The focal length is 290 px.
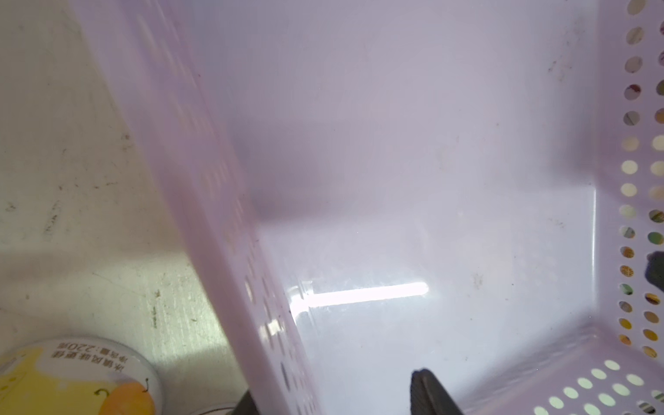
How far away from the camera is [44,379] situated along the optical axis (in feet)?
0.356

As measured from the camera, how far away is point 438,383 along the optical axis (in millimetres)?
82

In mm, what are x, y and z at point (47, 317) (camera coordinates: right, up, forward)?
(-119, -43, 126)

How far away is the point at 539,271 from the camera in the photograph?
0.194 m

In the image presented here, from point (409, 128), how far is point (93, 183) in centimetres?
14.2

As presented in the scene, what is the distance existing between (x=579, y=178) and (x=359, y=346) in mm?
179

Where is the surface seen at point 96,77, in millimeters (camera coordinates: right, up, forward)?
(-89, 45, 116)

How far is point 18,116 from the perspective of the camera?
112mm

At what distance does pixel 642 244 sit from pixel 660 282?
2.3cm

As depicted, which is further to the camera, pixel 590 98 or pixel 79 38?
pixel 590 98

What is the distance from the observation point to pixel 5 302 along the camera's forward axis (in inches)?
4.76

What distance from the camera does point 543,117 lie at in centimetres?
17.1

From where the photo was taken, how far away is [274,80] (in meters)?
0.132

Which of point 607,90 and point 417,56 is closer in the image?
point 417,56

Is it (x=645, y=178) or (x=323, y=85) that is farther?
(x=645, y=178)

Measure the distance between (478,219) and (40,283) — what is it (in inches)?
8.38

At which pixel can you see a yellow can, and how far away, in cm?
(54, 406), 10.1 cm

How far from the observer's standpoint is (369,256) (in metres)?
0.157
